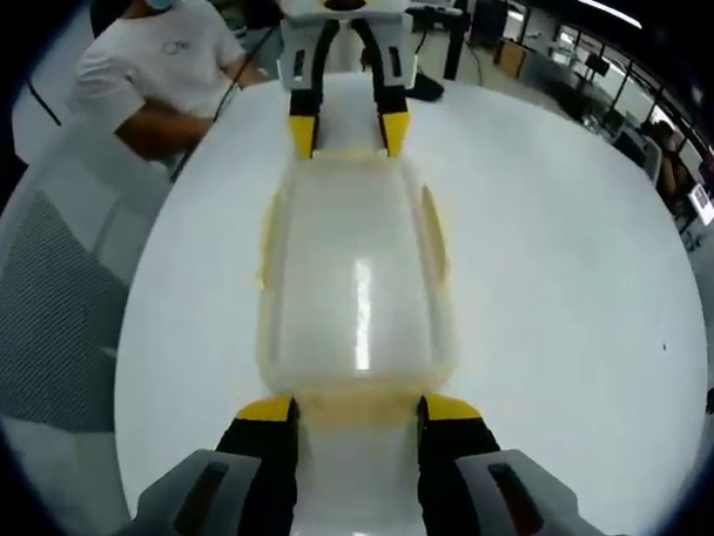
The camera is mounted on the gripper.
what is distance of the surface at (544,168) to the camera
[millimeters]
221 mm
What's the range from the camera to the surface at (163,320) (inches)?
5.4 in
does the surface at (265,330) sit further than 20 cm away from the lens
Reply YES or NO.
NO
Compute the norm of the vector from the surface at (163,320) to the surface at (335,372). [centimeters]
12.9 cm
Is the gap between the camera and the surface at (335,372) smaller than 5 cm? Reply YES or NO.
NO
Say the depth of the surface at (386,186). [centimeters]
18.8 cm
